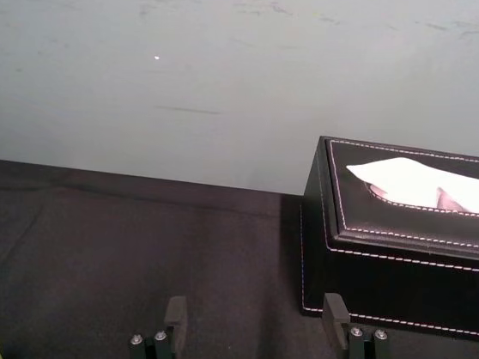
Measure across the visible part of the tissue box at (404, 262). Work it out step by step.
Physical size: about 15.2 cm
Opposite edges: (395, 327), (420, 149)
Size in pixels = sqrt((420 - 395)^2 + (327 - 149)^2) = 180 px
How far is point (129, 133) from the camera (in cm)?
66.5
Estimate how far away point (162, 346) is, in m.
0.14
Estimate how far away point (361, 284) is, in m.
0.24
